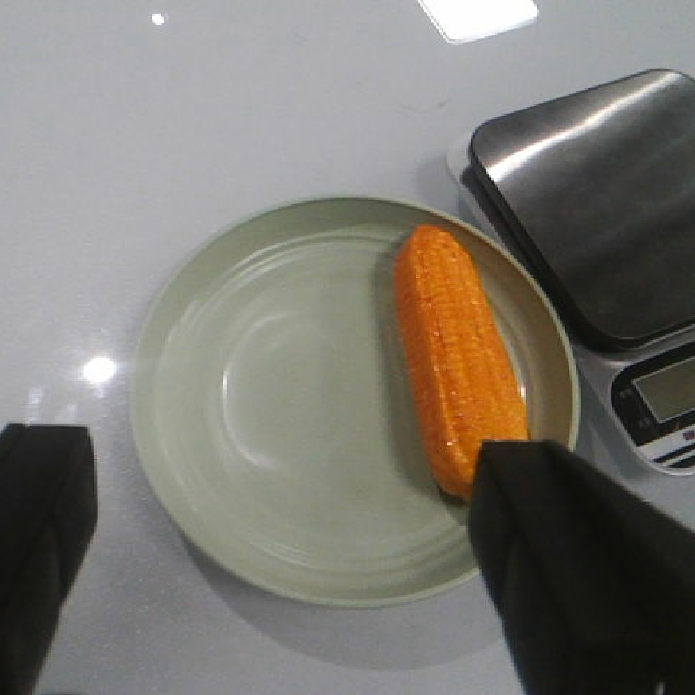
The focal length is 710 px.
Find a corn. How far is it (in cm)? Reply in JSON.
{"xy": [453, 356], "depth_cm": 30.4}
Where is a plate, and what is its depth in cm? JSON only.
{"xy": [274, 390], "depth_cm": 33.7}
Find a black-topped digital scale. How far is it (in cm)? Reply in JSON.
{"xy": [620, 201], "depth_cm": 35.0}
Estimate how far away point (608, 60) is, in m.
0.453
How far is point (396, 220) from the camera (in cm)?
37.2
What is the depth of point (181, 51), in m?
0.472
